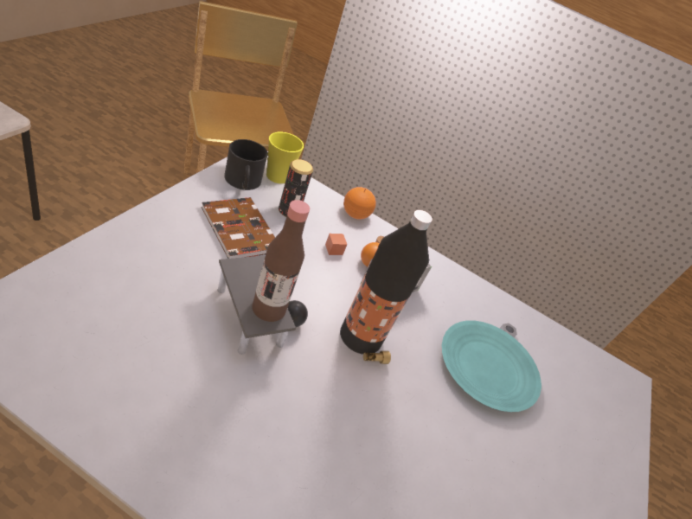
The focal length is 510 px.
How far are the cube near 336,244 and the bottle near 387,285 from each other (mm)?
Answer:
302mm
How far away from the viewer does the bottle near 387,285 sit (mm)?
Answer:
849mm
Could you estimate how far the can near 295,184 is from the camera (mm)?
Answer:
1129mm
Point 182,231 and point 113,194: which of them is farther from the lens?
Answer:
point 113,194
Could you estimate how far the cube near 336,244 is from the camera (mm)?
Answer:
1126mm
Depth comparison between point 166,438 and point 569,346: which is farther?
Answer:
point 569,346
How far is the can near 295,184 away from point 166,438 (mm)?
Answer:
592mm
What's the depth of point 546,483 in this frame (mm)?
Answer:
888mm
